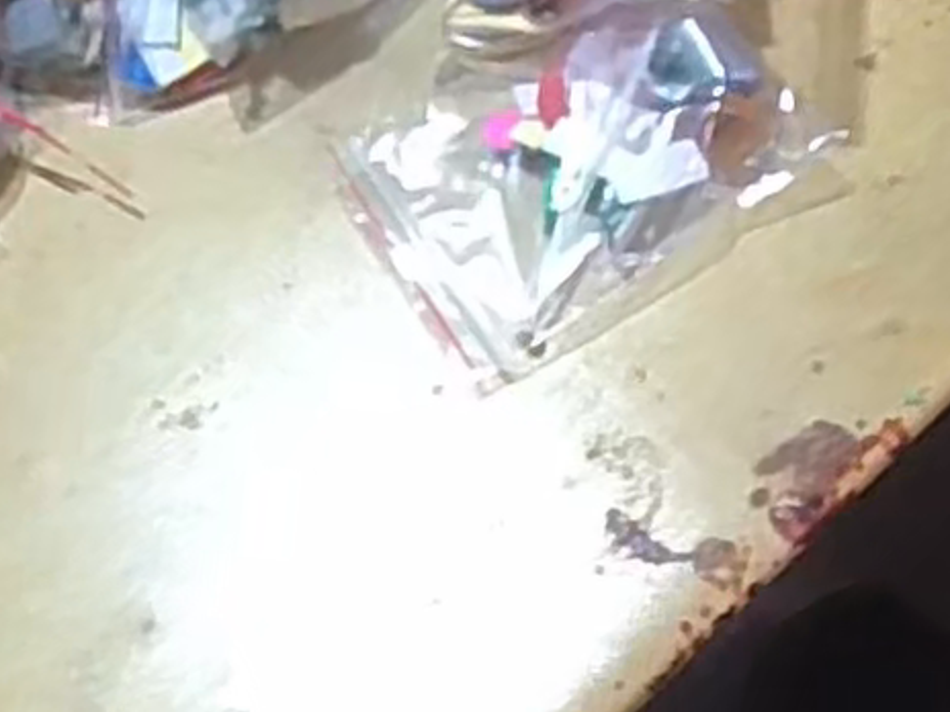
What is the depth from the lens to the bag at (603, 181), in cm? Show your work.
Edges: (388, 271), (864, 0)
True span across the view ~ 14.6 cm
Span in pixels = sqrt((864 - 388)**2 + (271 - 0)**2) = 548 px
Focal length ~ 1420 px
Distance = focal length * true span / span in pixels = 1420 * 14.6 / 548 = 37.8 cm
